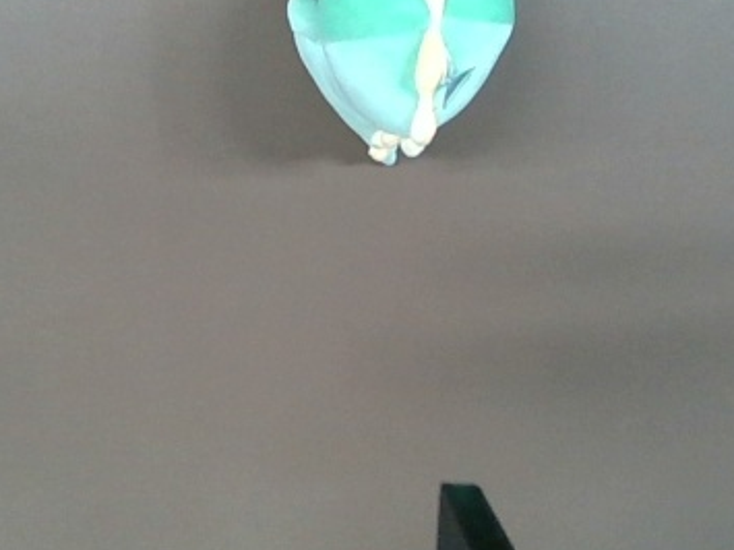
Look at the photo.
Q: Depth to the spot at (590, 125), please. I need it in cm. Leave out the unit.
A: 59.6
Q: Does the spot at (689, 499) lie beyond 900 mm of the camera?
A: Nope.
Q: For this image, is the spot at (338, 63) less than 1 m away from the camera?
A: Yep.
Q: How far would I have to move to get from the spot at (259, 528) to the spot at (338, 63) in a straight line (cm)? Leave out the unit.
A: 39.5
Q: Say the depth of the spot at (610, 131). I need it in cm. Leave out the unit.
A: 59.9
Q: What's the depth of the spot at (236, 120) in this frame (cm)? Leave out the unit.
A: 56.7
